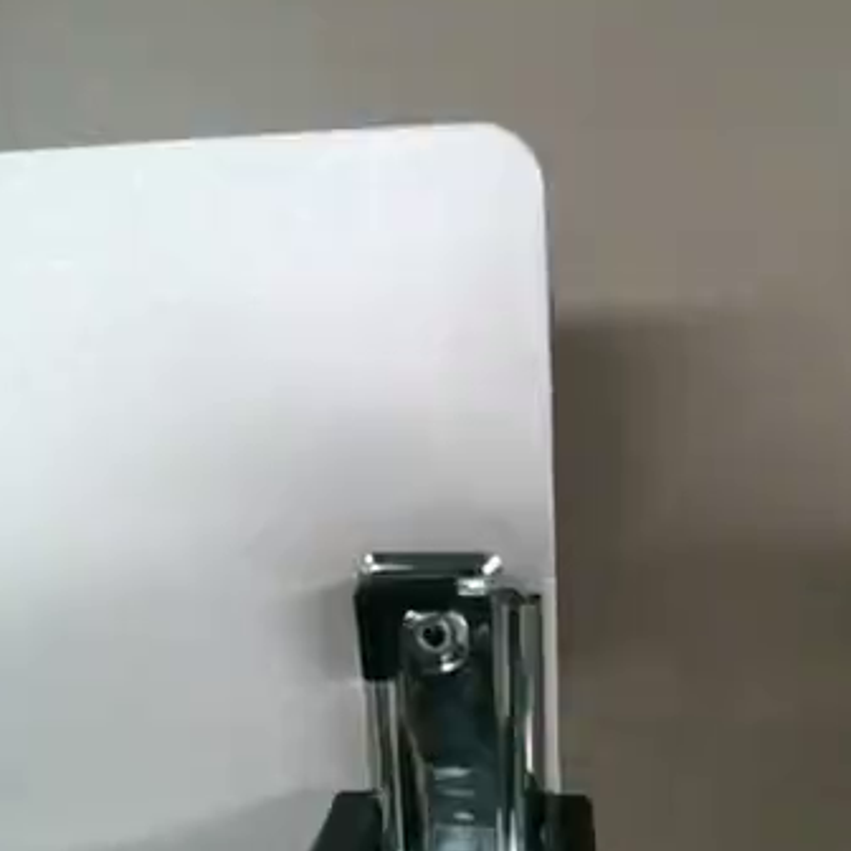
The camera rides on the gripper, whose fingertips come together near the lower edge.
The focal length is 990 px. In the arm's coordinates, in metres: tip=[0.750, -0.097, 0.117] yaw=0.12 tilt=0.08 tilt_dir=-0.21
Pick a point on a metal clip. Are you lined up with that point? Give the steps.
Metal clip: pixel (444, 740)
Going straight down, the gripper lands at: (466, 846)
Gap right in the image ~ -0.004 m
Gap up in the image ~ 0.020 m
Image right, in the arm's axes = (cos(yaw), sin(yaw)) = (cos(0.12), sin(0.12)) = (0.993, 0.120)
Image up, in the arm's axes = (-sin(yaw), cos(yaw)) = (-0.120, 0.993)
Move = gap right * image right + gap up * image up = -0.004 * (0.993, 0.120) + 0.020 * (-0.120, 0.993) = (-0.006, 0.019) m
Goal = tip + move = (0.750, -0.097) + (-0.006, 0.019) = (0.744, -0.078) m
Distance to move = sqrt((-0.006)**2 + 0.019**2) = 0.01992 m
Lined up (within 0.02 m)? 0.01992 < 0.02, so yes
